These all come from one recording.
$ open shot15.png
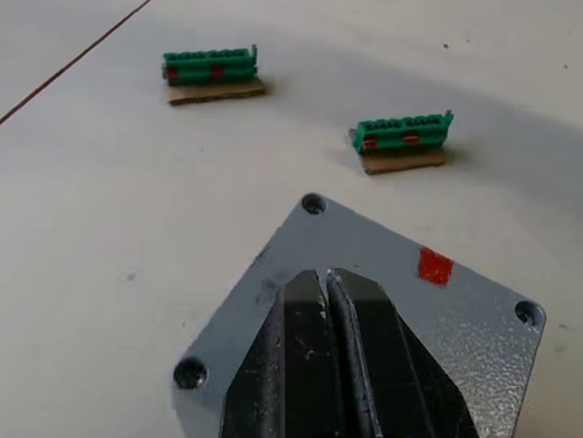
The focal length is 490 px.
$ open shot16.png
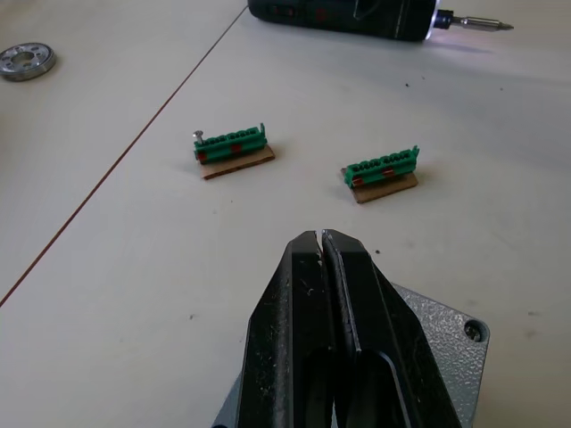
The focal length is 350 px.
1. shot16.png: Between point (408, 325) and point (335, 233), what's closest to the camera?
Point (408, 325) is in front.
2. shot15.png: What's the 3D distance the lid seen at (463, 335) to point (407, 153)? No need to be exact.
~13 centimetres
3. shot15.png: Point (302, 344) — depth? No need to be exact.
About 7 centimetres from the camera.
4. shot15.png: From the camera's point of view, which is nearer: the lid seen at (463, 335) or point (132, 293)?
Looks like the lid seen at (463, 335).
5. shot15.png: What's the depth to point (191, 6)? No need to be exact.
Roughly 30 centimetres.
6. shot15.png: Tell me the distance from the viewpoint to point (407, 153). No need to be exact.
Roughly 24 centimetres.
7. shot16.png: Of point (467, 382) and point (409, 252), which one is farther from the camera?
I think point (409, 252).
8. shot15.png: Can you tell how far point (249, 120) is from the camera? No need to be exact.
Close to 24 centimetres.
